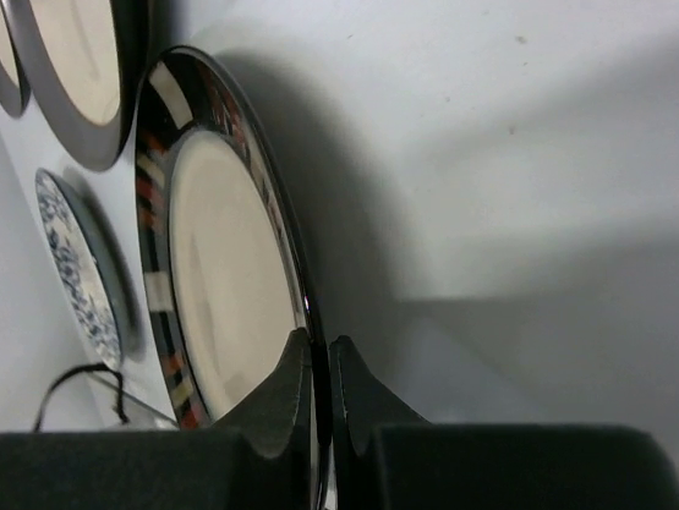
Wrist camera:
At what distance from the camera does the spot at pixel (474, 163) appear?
12.8cm.
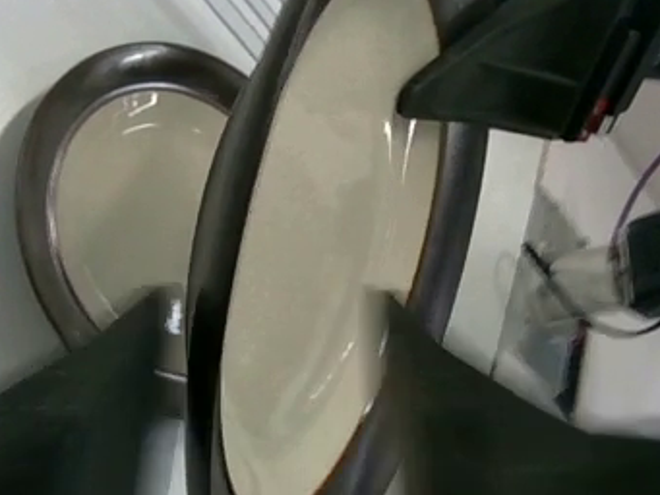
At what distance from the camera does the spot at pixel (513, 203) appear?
76.8cm.
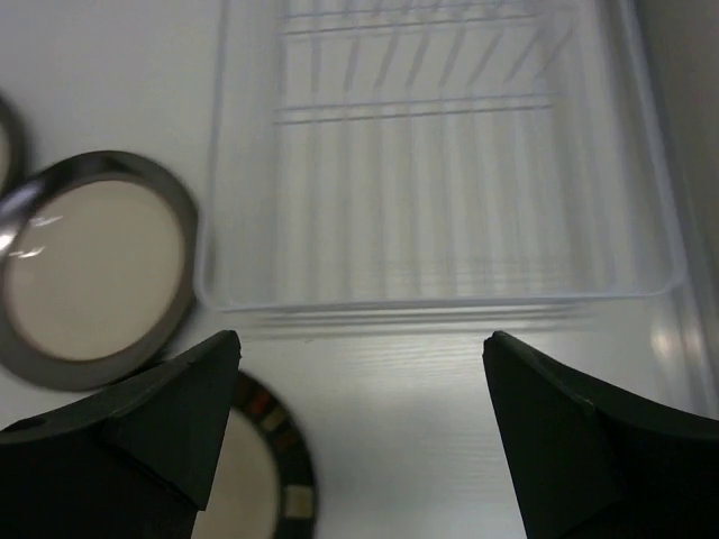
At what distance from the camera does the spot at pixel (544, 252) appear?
39.4cm.
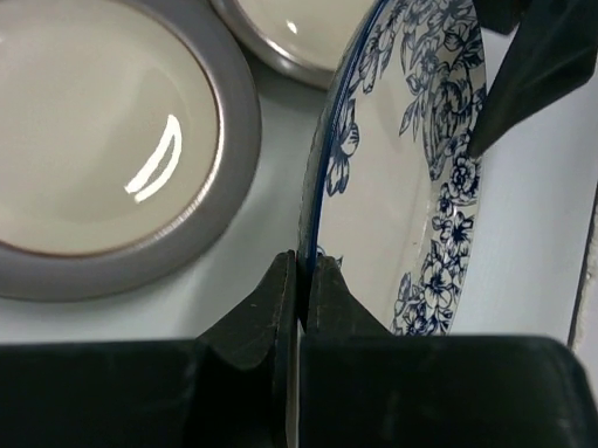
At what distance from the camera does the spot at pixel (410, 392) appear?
3.1cm.
